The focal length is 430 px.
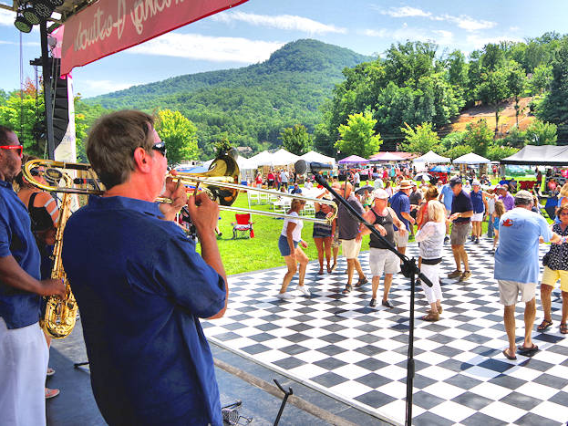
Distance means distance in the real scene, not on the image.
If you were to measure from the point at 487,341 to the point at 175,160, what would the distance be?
238 ft

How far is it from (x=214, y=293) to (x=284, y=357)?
3.99 metres

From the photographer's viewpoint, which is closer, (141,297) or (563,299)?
(141,297)

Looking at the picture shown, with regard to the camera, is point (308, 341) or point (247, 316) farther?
point (247, 316)

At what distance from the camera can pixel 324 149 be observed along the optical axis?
74453 mm

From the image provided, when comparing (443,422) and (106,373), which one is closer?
(106,373)

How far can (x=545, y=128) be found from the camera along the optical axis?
1790 inches

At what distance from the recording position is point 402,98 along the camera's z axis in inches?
2588

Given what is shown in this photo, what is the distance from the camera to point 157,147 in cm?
136

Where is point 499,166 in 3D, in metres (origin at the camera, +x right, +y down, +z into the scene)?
(21.90, -4.73, 42.88)

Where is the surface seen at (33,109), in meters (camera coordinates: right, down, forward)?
(-19.05, -7.83, 33.07)

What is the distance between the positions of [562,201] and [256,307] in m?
5.33

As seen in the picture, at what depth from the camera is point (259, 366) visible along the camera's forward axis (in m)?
4.49

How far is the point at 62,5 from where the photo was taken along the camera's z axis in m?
4.93

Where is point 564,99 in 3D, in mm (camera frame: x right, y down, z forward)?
(35172, -14160, 52533)

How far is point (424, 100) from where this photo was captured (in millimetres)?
65337

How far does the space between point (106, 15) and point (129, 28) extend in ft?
2.03

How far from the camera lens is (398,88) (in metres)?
68.2

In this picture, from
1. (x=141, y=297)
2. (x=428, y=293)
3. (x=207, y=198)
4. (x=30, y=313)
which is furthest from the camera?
(x=428, y=293)

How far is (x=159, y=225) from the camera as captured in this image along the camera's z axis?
3.99ft

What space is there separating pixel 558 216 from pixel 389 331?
266cm

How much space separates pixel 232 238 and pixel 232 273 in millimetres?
4230

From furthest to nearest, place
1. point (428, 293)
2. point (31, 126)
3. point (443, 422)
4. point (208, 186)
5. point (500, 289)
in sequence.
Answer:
1. point (31, 126)
2. point (428, 293)
3. point (500, 289)
4. point (443, 422)
5. point (208, 186)
